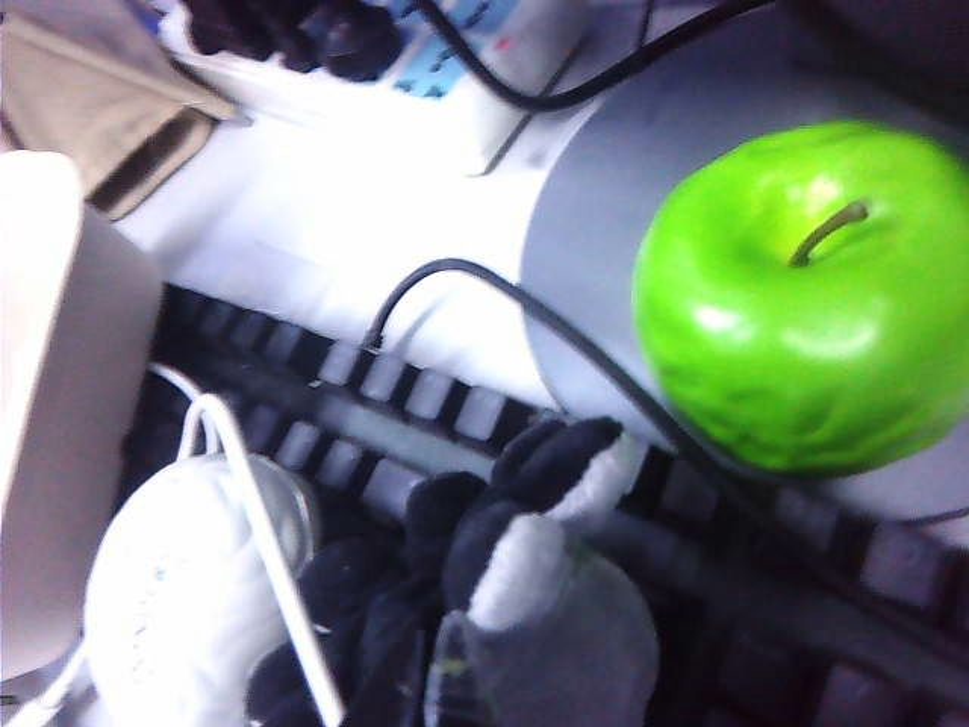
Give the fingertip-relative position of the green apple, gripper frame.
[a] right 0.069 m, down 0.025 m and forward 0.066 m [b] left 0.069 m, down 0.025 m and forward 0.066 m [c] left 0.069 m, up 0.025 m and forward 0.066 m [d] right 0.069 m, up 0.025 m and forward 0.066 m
[d]
